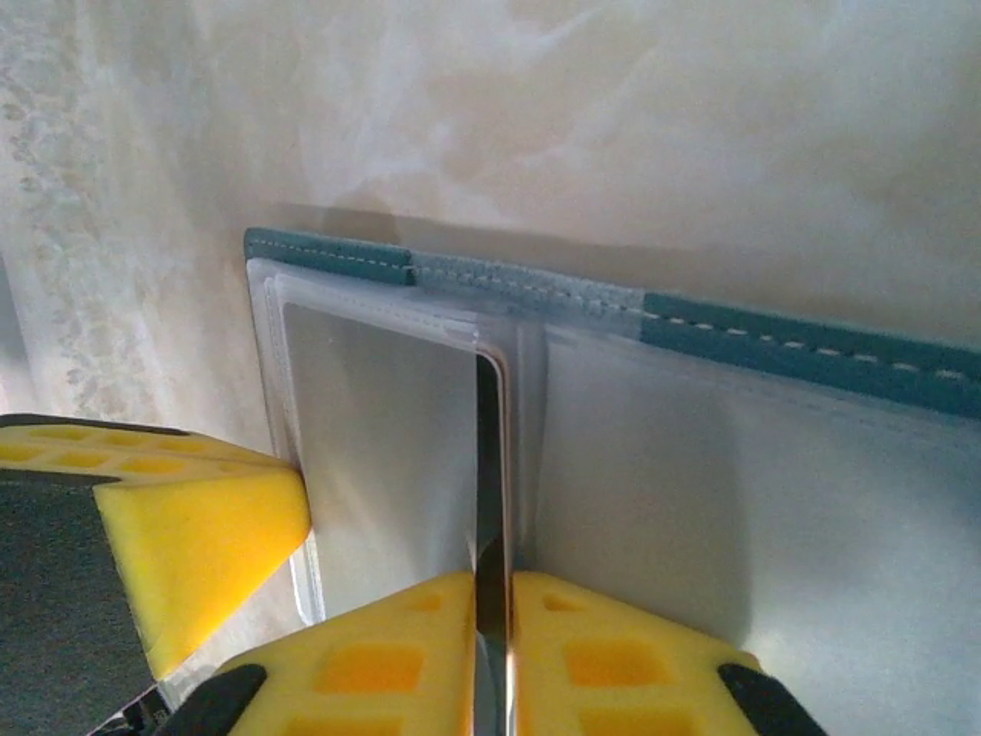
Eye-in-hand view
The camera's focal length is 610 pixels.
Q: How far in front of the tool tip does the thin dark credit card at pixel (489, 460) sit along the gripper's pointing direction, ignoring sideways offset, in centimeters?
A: about 0.6 cm
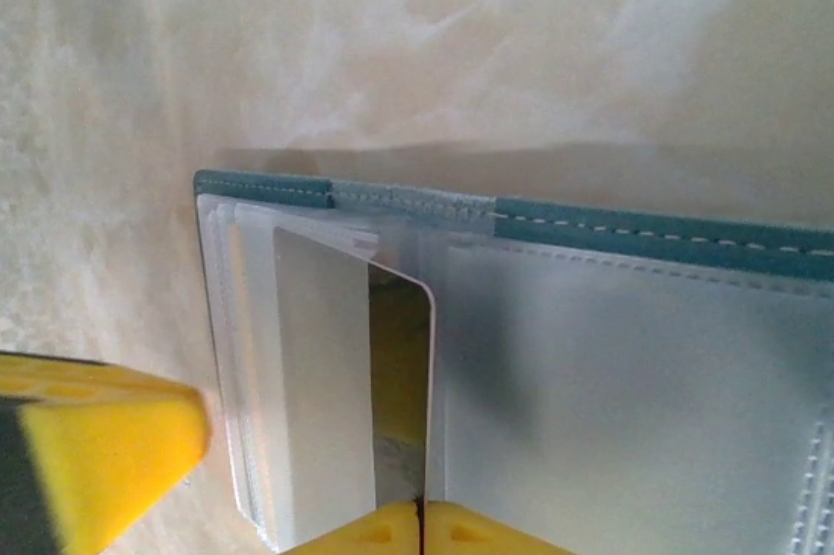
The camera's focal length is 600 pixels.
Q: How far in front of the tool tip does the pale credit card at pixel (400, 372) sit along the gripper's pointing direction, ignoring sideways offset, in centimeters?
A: about 2.7 cm
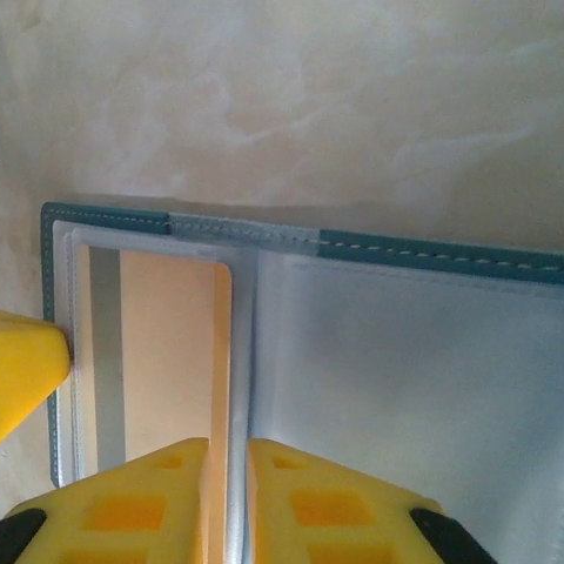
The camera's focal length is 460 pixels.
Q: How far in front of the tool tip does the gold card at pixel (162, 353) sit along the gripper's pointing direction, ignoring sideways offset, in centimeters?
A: about 3.6 cm
